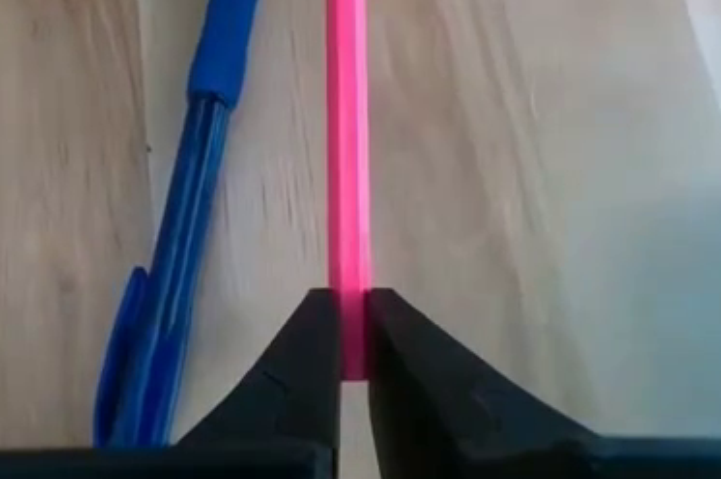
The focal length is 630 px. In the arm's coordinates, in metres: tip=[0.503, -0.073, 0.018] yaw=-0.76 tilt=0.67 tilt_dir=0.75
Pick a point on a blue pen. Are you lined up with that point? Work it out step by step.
Blue pen: at (182, 279)
Where the gripper would land if lowered straight down: (342, 331)
Offset right in the image ≈ -0.032 m
Offset up in the image ≈ 0.009 m
Image right, in the arm's axes = (cos(yaw), sin(yaw)) = (cos(-0.76), sin(-0.76)) = (0.725, -0.689)
Image up, in the arm's axes = (-sin(yaw), cos(yaw)) = (0.689, 0.725)
Move = offset right × image right + offset up × image up = -0.032 × (0.725, -0.689) + 0.009 × (0.689, 0.725) = (-0.017, 0.029) m
Target = tip + move = (0.503, -0.073) + (-0.017, 0.029) = (0.486, -0.044) m
Distance to move = √((-0.017)² + 0.029²) = 0.034 m
Lined up (within 0.02 m)? 0.034 ≥ 0.02, so no
